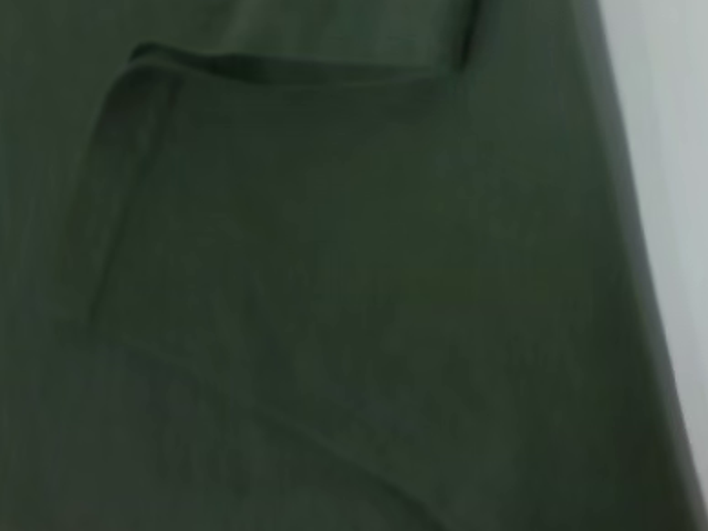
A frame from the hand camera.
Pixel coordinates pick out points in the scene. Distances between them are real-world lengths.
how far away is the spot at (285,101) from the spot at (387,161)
In the real scene, the spot at (387,161) and the spot at (285,101) are separated by 37 mm, point to point.
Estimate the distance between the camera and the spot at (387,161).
The scene depth at the spot at (387,161) is 261 mm.
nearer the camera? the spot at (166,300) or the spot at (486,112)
Between the spot at (166,300) and the spot at (486,112), the one closer to the camera is the spot at (486,112).
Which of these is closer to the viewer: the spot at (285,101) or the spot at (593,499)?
Checking the spot at (285,101) against the spot at (593,499), the one with less depth is the spot at (593,499).
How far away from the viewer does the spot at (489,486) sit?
The spot at (489,486) sits 236 mm from the camera.
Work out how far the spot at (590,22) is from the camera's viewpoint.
The distance from the camera to the spot at (590,22) is 237 mm.
